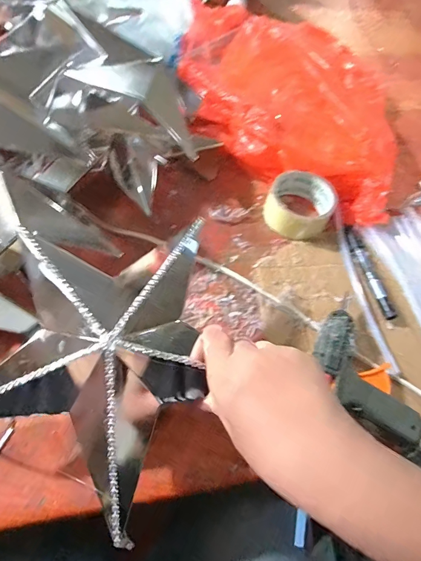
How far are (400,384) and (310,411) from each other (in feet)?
0.728

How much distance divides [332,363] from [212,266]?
0.177 meters

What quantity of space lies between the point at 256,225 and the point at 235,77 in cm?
26.8

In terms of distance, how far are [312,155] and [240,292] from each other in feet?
0.722

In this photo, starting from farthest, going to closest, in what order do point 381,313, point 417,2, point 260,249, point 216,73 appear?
point 417,2 > point 216,73 > point 260,249 > point 381,313

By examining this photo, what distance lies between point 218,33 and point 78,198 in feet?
1.339

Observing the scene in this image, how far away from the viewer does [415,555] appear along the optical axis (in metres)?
0.180

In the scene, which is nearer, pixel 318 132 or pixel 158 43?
pixel 318 132

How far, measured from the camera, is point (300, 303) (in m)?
0.410

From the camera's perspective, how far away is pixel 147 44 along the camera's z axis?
22.38 inches

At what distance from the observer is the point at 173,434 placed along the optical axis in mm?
330

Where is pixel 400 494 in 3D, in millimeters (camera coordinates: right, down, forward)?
(104, 116, 191)

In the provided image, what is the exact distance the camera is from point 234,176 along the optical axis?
51.3 cm

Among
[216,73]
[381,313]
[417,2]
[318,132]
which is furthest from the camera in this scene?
[417,2]

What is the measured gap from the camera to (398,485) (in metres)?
0.193

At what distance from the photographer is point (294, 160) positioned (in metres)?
0.474

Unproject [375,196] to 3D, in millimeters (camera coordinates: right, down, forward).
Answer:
(221, -113, 469)

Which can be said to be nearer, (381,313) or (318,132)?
(381,313)

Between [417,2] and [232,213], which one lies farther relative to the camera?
[417,2]

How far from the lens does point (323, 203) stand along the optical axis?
1.536ft

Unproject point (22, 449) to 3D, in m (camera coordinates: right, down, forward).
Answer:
(-0.171, 0.154, 0.320)

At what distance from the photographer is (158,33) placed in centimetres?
57.8

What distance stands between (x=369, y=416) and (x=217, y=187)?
1.140 feet
